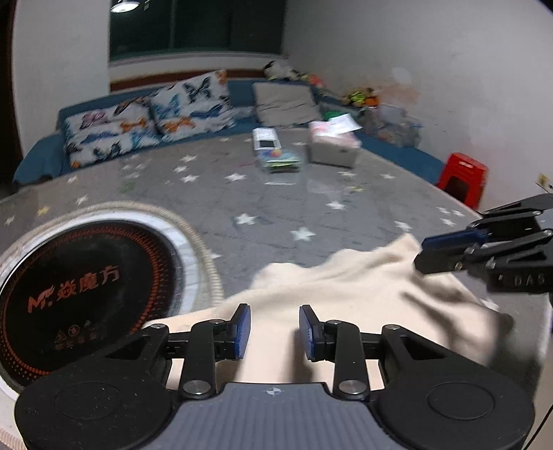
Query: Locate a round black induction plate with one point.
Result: (76, 295)
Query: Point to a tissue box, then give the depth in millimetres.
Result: (332, 148), 462 millimeters
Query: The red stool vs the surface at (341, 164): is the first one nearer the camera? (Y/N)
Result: N
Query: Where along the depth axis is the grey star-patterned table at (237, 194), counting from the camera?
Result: 355 millimeters
